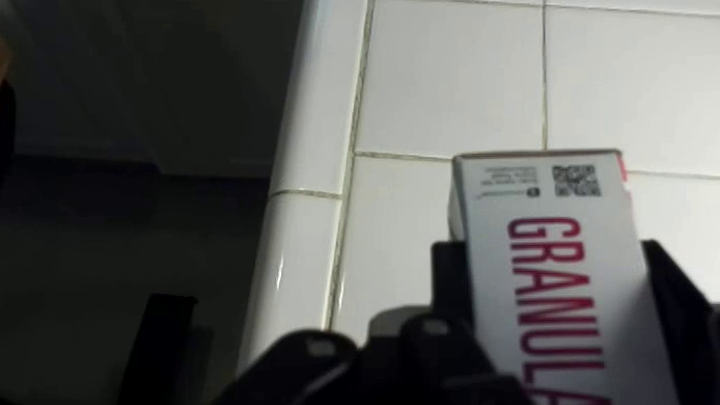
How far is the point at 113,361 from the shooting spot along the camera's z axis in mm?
1259

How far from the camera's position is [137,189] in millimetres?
1399

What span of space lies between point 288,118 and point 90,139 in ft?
3.258

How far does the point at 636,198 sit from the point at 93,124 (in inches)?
42.15

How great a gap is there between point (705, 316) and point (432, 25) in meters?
0.328

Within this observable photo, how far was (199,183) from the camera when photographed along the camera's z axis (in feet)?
4.568

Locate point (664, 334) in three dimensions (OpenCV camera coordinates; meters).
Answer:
(0.057, 0.025, 0.140)

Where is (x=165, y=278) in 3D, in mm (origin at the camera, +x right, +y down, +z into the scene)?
(-328, 129, 1317)

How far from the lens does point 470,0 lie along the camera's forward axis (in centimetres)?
44.0

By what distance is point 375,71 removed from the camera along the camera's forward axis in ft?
1.383

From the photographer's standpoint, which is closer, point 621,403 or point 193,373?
point 621,403

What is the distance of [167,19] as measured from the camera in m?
1.005

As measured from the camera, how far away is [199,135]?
49.49 inches

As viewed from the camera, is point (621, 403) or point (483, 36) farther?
point (483, 36)

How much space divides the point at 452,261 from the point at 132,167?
134.1 cm

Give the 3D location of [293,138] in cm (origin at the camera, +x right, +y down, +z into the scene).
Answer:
(-3.5, -3.4, 40.7)

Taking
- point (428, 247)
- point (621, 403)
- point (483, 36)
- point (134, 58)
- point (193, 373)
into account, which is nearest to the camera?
point (621, 403)

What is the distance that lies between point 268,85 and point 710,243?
0.822m

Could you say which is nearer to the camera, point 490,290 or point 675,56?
point 490,290

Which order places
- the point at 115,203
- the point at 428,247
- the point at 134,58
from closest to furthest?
the point at 428,247, the point at 134,58, the point at 115,203

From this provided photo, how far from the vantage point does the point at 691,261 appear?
0.359 metres

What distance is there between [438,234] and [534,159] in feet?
0.693

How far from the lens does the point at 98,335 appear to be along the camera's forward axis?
1280 mm
